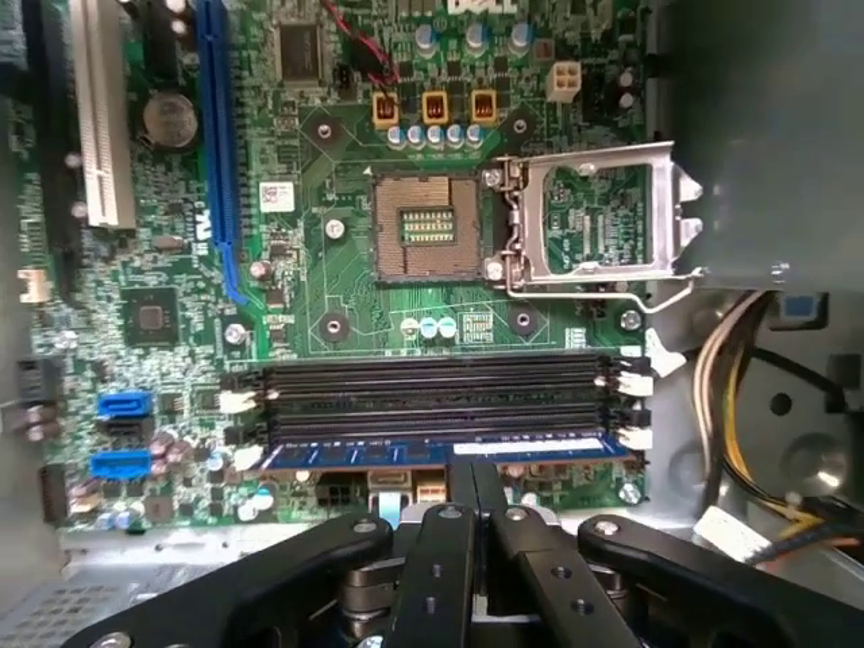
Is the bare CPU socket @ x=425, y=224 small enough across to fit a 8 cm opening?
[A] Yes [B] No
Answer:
A
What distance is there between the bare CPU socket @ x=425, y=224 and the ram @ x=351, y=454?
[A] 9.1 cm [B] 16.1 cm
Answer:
A
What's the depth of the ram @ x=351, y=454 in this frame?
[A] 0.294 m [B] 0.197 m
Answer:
B
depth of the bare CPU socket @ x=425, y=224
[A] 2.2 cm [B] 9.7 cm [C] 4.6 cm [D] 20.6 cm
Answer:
D
